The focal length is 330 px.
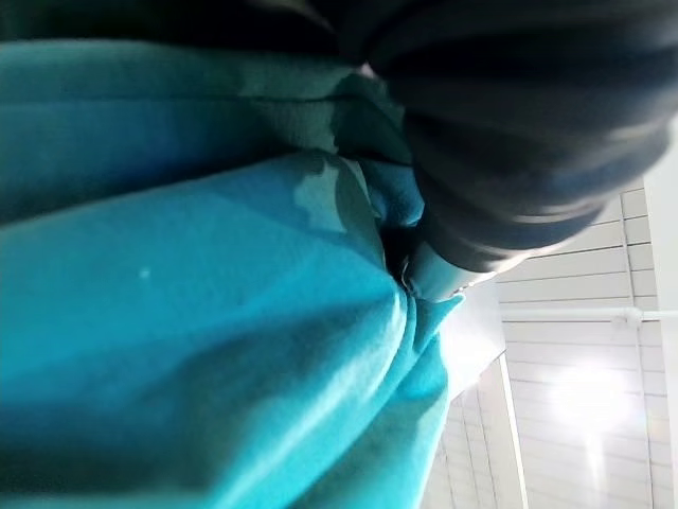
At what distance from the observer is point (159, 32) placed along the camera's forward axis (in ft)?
0.214

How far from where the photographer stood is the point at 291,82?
0.077 m

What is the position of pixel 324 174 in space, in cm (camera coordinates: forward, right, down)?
(7.8, -0.5, -2.3)

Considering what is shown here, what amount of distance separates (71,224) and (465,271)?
0.085 metres

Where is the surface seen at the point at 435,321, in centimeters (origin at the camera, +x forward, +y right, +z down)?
(10.2, 2.8, 1.5)

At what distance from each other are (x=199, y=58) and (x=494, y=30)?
57 mm

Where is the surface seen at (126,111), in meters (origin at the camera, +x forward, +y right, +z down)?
(0.069, -0.046, -0.034)

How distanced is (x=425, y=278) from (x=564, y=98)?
0.053 metres

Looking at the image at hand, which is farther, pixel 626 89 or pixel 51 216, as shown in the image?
pixel 51 216

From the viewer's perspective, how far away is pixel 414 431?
95 mm

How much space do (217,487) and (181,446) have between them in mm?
11

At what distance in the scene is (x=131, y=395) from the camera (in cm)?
6.8

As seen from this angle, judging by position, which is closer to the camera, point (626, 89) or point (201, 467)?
point (626, 89)

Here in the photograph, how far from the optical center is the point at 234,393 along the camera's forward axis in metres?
0.071

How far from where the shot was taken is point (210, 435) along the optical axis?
6.7 cm

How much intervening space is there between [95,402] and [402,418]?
0.074 metres

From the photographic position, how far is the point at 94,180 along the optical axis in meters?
0.070

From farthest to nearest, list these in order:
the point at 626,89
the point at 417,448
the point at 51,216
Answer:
the point at 417,448
the point at 51,216
the point at 626,89

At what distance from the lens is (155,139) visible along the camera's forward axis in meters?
0.073

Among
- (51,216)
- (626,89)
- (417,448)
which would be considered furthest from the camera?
(417,448)

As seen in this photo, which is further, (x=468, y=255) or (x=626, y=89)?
(x=468, y=255)

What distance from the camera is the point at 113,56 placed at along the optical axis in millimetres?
63

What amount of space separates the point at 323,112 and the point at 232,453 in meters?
0.079
